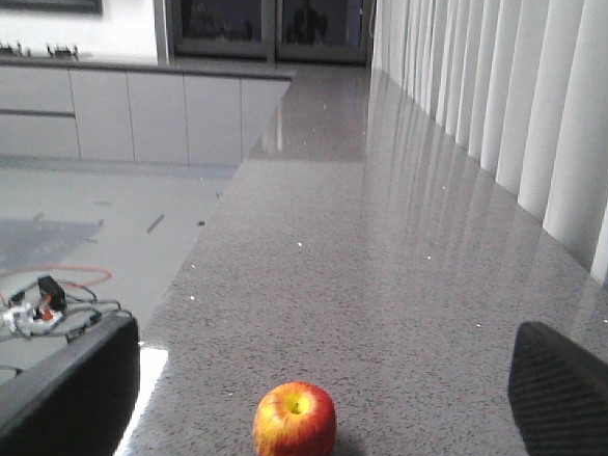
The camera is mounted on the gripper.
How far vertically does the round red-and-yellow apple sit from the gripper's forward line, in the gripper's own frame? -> down: 0.228 m
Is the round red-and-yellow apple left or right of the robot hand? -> left
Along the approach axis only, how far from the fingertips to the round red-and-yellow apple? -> 0.239 m
